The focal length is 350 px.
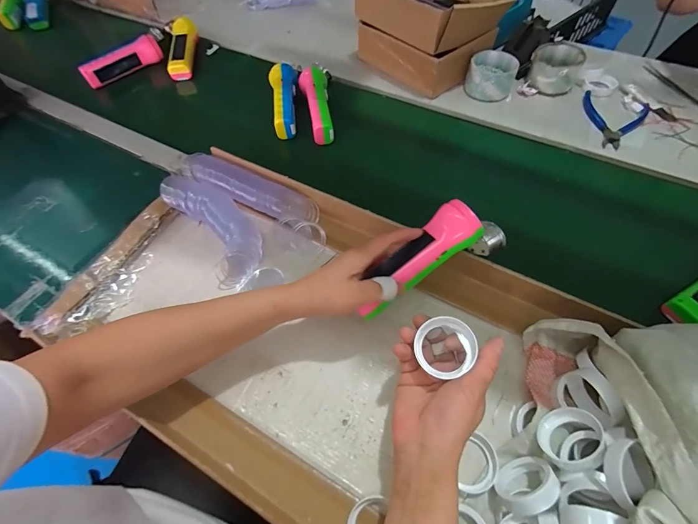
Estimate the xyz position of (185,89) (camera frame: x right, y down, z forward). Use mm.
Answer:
(-345, -365, 749)

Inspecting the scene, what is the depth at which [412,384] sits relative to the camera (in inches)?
13.00

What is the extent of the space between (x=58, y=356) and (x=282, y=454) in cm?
22.8

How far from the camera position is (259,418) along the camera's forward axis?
1.285ft

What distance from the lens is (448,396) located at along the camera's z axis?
0.935 ft

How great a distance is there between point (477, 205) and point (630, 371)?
0.299m

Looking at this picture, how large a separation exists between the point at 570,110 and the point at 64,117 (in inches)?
37.27

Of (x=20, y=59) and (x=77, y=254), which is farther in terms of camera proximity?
(x=20, y=59)

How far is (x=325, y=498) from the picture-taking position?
0.351 metres

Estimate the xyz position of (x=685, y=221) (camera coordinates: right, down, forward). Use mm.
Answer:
(483, -59, 510)

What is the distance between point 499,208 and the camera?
0.529m

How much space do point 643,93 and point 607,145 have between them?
17.6 cm

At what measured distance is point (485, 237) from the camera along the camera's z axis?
412 millimetres

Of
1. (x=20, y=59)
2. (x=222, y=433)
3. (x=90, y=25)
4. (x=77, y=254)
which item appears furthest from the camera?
(x=20, y=59)

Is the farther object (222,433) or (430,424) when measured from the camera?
(222,433)

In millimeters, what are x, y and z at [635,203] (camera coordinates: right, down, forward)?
(429, -87, 531)

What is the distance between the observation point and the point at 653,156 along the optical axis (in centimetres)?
56.9

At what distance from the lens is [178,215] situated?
53.7cm

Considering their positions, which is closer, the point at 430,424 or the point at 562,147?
the point at 430,424

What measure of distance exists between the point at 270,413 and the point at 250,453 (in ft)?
0.142

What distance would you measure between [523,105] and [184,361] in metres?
0.684

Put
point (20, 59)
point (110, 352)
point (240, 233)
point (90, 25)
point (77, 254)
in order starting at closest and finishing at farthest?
point (110, 352)
point (240, 233)
point (77, 254)
point (90, 25)
point (20, 59)

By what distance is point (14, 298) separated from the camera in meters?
0.481
